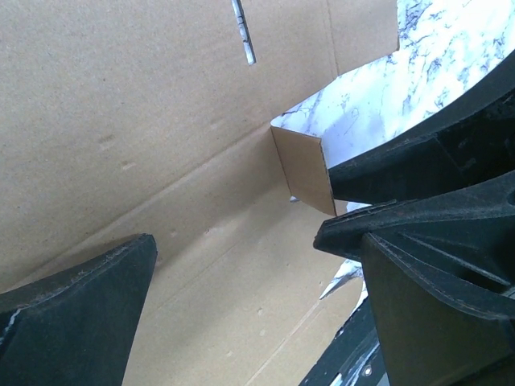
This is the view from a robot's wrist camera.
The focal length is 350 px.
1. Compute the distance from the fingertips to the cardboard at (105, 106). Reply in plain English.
Straight-line range from the fingertips to the cardboard at (105, 106): 0.078 metres.
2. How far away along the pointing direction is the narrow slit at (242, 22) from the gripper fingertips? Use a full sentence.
Only counting the approach direction, the narrow slit at (242, 22) is forward of the fingertip plane by 0.081 metres.
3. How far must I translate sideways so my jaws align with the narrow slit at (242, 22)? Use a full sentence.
Lining my fingers up with the narrow slit at (242, 22) takes a sideways move of 0.006 metres to the left.
